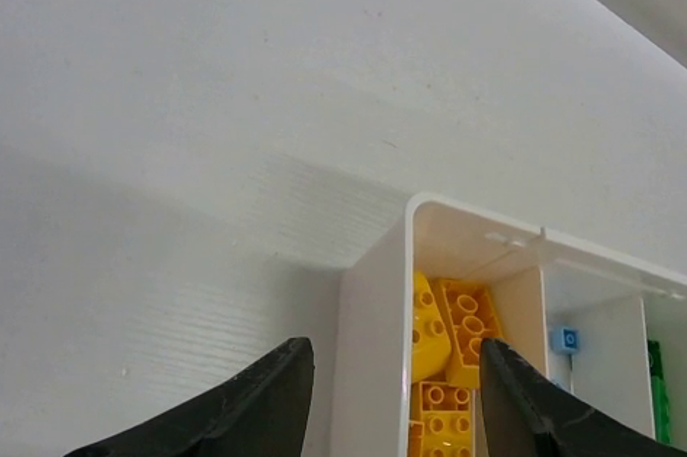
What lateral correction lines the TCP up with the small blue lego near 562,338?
right 100 millimetres
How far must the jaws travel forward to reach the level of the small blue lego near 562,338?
~135 millimetres
